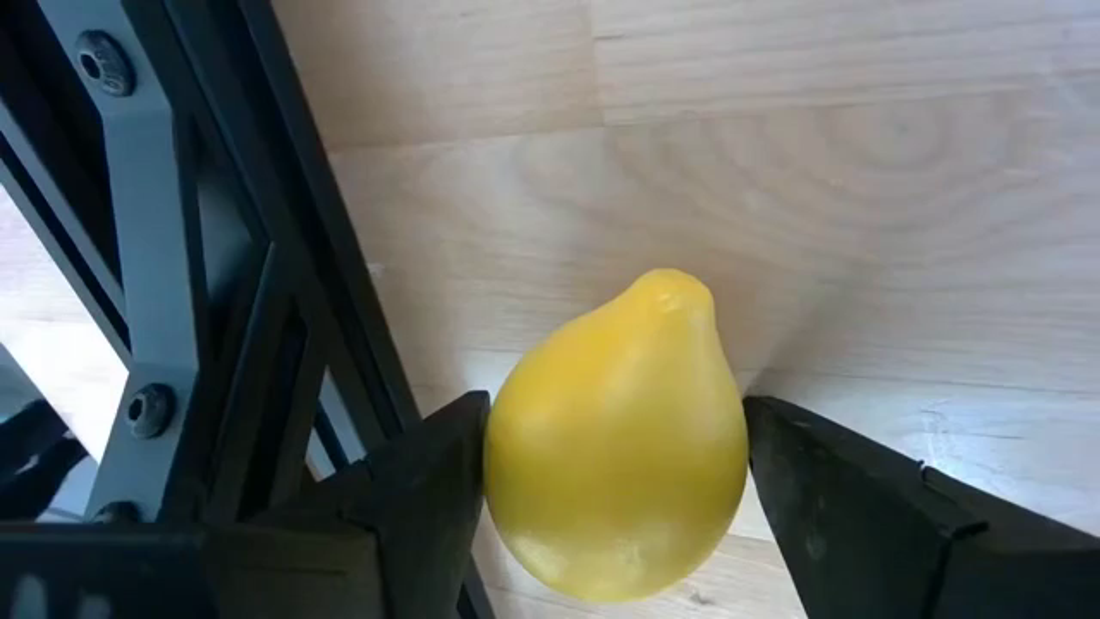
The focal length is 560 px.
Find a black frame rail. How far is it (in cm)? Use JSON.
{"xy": [165, 174], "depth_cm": 8.9}
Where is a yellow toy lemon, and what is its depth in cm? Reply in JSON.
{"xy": [616, 437], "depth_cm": 8.7}
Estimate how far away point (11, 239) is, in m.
0.176
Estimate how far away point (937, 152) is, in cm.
7.3
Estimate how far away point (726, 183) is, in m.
0.086
